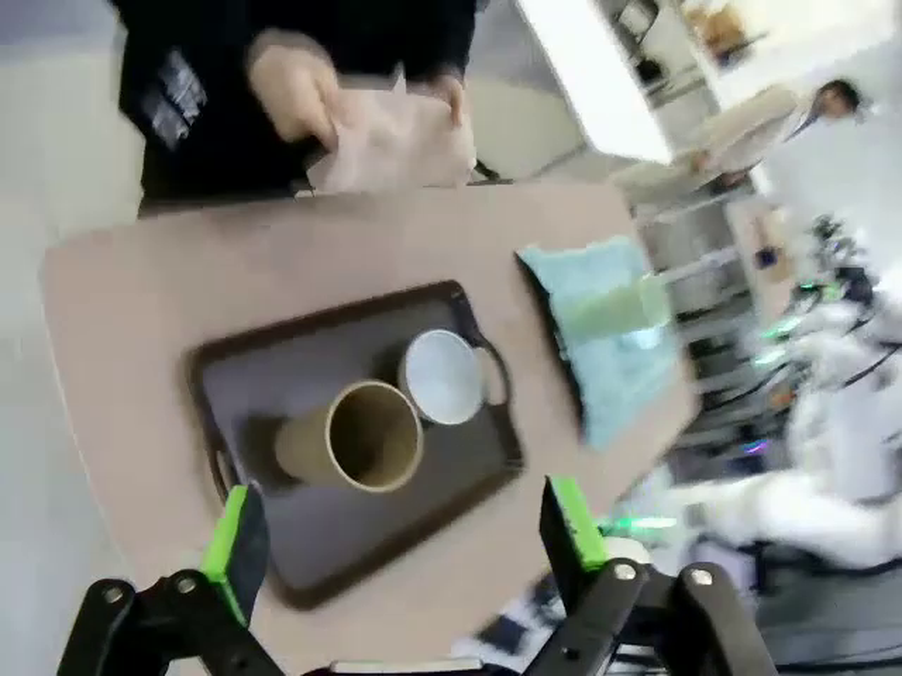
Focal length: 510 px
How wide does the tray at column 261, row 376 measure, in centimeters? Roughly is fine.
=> 29
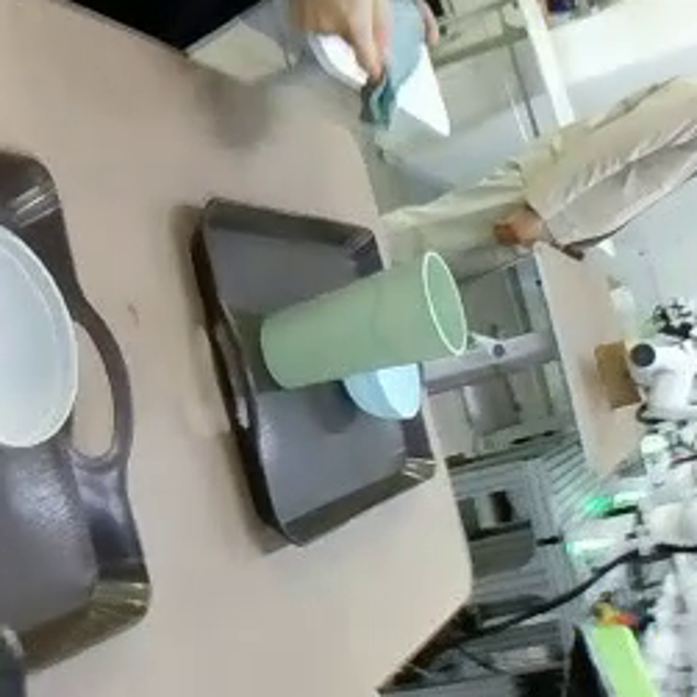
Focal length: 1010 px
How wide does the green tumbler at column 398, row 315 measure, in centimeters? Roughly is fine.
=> 7
